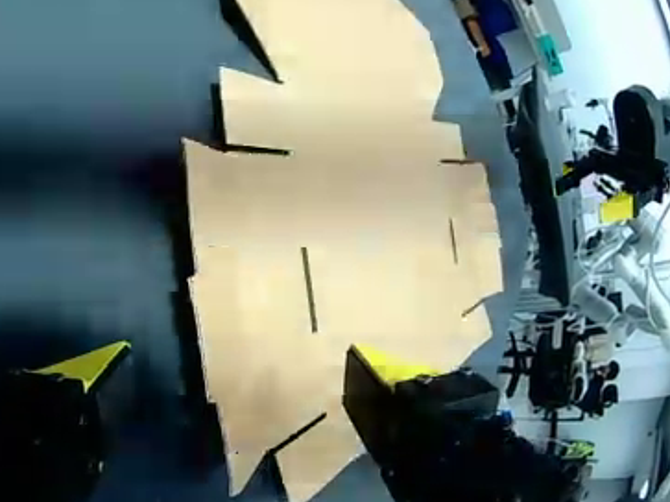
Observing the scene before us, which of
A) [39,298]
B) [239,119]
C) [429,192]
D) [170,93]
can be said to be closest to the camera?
[39,298]

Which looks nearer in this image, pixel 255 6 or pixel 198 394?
pixel 198 394

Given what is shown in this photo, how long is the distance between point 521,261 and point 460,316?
0.308 m

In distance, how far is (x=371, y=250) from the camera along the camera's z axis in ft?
0.779

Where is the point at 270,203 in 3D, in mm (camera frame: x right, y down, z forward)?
(-29, -21, 175)

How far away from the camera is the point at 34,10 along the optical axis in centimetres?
9.3

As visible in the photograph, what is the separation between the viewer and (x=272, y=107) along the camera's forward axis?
18.1 cm

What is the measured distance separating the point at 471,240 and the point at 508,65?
413.3 cm

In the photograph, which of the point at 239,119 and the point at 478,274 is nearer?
the point at 239,119

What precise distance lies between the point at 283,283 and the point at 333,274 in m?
0.036

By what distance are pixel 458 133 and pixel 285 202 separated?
0.272m

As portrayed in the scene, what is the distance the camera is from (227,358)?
14.5 cm

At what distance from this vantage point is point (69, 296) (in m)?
0.106

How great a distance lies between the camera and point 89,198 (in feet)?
0.373

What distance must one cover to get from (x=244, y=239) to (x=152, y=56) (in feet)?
0.290

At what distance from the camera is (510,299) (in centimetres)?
50.3

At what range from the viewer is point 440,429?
74mm

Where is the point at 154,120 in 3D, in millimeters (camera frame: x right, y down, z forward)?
(-70, -51, 135)

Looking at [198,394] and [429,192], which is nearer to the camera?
[198,394]

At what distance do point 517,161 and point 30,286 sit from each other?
1345 millimetres

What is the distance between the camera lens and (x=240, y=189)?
0.160 metres

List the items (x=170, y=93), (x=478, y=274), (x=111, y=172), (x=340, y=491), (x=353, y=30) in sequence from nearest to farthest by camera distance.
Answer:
(x=111, y=172), (x=170, y=93), (x=340, y=491), (x=353, y=30), (x=478, y=274)

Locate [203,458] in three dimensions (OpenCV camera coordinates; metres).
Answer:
(-0.049, 0.089, 0.140)
